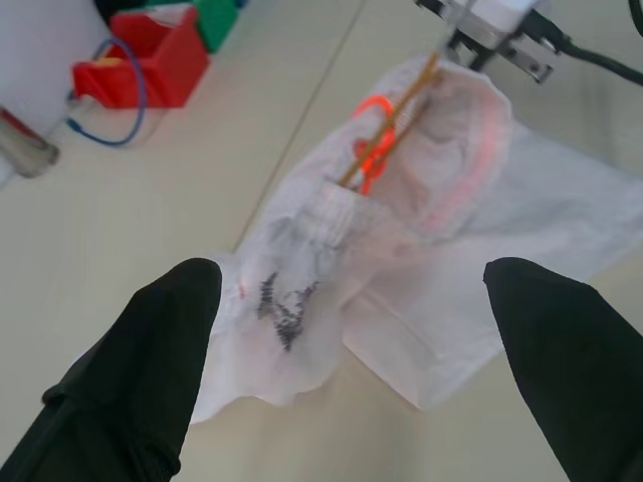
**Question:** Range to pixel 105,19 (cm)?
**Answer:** approx. 60.7 cm

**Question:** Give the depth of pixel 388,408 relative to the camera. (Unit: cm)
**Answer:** approx. 26.7 cm

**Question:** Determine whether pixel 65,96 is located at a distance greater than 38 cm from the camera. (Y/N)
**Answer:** Y

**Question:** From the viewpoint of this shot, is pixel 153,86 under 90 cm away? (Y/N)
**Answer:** Y

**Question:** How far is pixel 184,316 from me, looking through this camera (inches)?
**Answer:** approx. 3.0 in

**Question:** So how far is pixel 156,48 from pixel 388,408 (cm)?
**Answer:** approx. 56.9 cm

